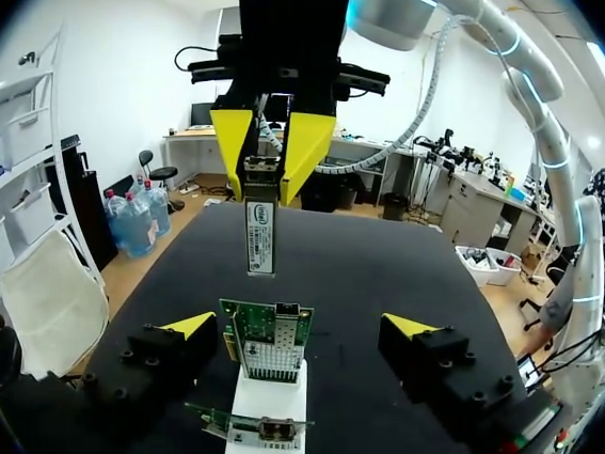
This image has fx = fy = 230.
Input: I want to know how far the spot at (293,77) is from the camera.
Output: Looks like 12.7 centimeters.
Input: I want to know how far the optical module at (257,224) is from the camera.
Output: Looks like 9.5 centimeters.
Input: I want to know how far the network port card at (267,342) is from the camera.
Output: Looks like 16.0 centimeters.
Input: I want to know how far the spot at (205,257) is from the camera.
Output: Looks like 39.8 centimeters.
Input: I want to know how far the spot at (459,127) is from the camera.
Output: Looks like 227.3 centimeters.
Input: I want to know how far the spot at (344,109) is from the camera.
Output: Looks like 250.6 centimeters.
